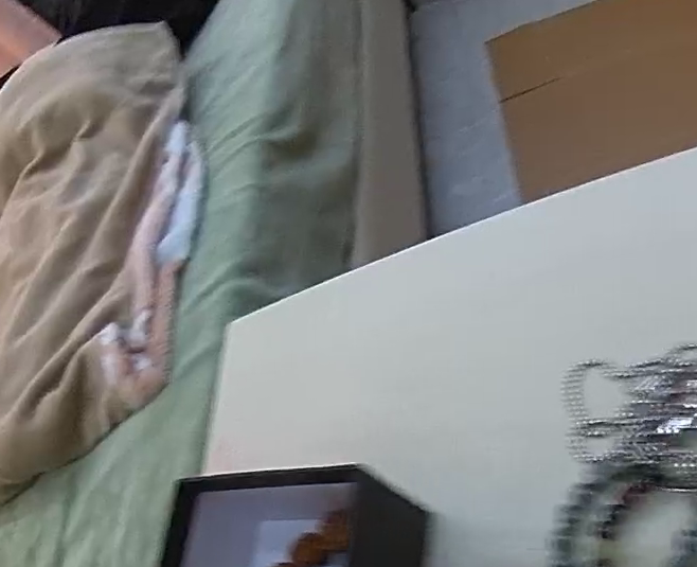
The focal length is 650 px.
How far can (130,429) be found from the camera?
0.45m

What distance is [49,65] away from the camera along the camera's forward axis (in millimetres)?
725

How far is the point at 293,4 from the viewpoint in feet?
2.80

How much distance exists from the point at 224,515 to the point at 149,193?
397mm

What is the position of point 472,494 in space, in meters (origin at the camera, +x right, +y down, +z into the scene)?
(0.052, 0.088, 0.261)

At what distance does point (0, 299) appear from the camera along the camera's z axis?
60.5cm

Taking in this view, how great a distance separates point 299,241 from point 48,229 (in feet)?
0.82

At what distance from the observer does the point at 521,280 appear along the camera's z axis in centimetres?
31.3

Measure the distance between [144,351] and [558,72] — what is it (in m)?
0.96

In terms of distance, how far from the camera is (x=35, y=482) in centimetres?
49.2

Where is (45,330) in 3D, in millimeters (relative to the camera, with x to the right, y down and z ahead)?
(-252, 26, 504)

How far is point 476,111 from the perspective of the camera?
1.21m

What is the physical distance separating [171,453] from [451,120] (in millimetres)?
980

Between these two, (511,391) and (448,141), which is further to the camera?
(448,141)

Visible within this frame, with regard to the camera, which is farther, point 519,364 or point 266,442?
point 266,442

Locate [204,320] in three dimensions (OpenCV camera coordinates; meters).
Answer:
(-0.107, 0.025, 0.480)

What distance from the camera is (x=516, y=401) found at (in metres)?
0.27

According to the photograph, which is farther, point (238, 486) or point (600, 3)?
point (600, 3)

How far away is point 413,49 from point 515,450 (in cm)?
139.3

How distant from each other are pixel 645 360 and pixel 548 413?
0.05m

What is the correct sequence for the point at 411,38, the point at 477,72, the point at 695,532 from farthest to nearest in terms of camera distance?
the point at 411,38 → the point at 477,72 → the point at 695,532

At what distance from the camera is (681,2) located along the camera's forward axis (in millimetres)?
1072

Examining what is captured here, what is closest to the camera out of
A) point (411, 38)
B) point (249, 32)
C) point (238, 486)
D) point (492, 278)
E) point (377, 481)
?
point (377, 481)
